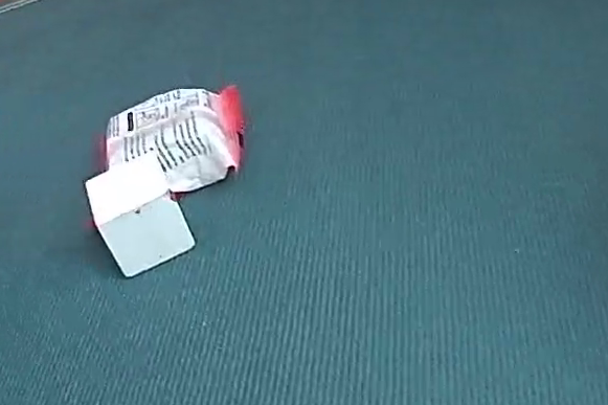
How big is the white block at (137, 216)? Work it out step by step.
True size ≈ 4.1 cm
Endpoints: (115, 164), (158, 263)
Size in the image = √((158 - 115)² + (263 - 164)²) = 108 px
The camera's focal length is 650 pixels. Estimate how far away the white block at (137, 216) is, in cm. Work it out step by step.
Depth = focal length × true size / size in the image = 650 × 4.1 / 108 = 24.7 cm
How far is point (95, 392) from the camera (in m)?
0.207
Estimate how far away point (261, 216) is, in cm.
24.8
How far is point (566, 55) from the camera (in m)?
0.282
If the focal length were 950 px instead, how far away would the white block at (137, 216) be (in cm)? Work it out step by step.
Depth = focal length × true size / size in the image = 950 × 4.1 / 108 = 36.1 cm
